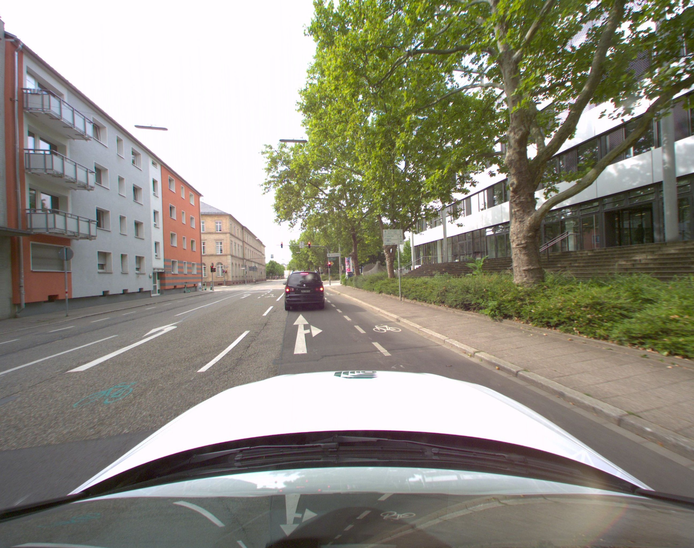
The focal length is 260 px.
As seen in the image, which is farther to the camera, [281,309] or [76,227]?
[76,227]

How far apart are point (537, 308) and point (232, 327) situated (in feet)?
26.4

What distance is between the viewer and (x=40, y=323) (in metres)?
10.7

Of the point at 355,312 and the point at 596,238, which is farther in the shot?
the point at 596,238

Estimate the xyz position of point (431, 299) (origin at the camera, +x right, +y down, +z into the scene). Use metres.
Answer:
(3.17, 1.08, 10.37)

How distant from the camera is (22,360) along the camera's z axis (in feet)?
17.3

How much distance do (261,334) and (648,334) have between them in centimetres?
760

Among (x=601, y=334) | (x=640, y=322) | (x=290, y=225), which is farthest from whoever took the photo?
(x=290, y=225)

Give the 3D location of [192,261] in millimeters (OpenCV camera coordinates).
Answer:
(-18836, -1251, 30604)

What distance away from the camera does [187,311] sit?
40.0ft

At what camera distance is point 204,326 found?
8.25 metres

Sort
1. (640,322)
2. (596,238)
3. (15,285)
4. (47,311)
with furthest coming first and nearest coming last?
(596,238) → (47,311) → (15,285) → (640,322)

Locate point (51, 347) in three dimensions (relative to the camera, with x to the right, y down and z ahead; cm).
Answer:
(-744, 183, 643)

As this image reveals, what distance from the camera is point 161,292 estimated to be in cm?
2398

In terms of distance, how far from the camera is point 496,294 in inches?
273

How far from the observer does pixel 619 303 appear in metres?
5.01

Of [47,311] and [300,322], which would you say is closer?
[300,322]

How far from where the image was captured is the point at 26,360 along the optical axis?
521cm

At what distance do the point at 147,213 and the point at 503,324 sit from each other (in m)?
26.6

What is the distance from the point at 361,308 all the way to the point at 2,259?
50.8ft

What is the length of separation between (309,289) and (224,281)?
1752 inches

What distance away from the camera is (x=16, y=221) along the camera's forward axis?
11515 mm

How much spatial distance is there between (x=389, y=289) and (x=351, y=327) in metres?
7.76
